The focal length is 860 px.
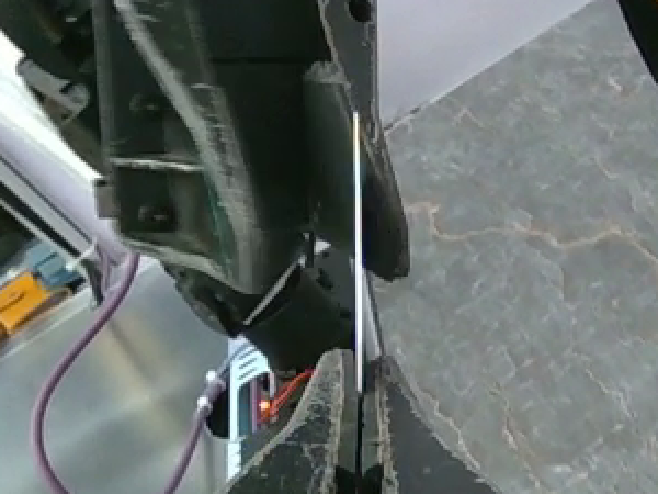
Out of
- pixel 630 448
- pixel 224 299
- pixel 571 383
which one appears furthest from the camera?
pixel 224 299

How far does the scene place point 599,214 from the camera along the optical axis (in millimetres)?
547

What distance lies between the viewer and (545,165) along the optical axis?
0.614 meters

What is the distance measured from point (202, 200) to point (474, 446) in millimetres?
314

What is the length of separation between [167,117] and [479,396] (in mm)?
324

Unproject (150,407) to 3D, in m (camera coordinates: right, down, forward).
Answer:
(-0.145, 0.131, 0.705)

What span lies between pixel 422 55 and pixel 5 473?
1.774 ft

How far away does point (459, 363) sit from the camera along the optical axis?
0.530 m

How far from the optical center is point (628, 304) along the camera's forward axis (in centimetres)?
48.3

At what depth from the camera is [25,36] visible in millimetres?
319

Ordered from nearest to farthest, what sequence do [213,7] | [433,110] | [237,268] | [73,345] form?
[237,268]
[213,7]
[433,110]
[73,345]

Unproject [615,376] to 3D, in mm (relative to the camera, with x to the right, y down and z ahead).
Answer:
(155, 70, 454)

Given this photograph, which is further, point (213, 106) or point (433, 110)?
point (433, 110)

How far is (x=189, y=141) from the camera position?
22.1 cm

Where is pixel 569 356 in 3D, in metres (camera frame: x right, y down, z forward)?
(0.137, 0.062, 0.483)

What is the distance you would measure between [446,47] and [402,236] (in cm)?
66.6

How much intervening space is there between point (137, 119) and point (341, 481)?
6.38 inches

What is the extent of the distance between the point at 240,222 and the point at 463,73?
27.26 inches

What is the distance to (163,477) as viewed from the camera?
0.628m

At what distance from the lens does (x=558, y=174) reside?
23.54 inches

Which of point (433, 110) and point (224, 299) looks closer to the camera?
point (224, 299)

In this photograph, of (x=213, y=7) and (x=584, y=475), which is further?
(x=584, y=475)

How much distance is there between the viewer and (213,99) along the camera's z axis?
202 millimetres
